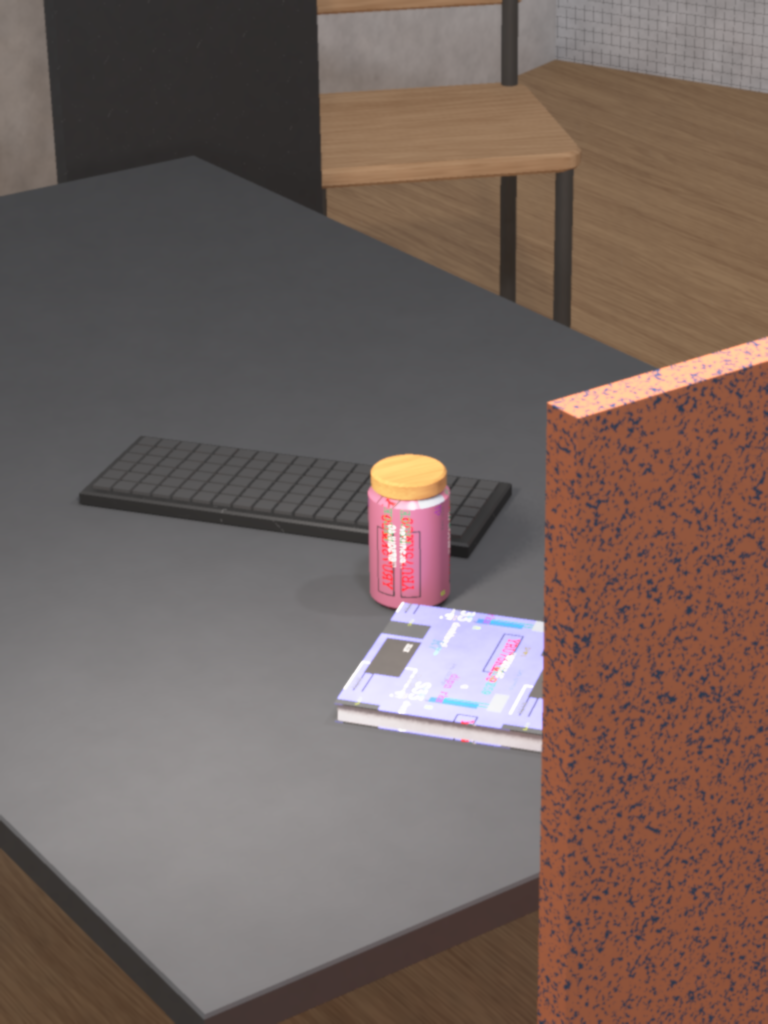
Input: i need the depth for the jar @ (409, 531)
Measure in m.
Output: 1.9 metres.
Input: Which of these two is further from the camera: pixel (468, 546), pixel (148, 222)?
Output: Pixel (148, 222).
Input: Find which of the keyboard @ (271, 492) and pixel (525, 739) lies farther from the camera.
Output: The keyboard @ (271, 492).
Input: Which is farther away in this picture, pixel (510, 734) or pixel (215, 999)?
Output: Pixel (510, 734).
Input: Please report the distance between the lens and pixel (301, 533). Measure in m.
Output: 2.0 metres.
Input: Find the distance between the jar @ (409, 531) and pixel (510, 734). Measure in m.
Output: 0.2 metres.
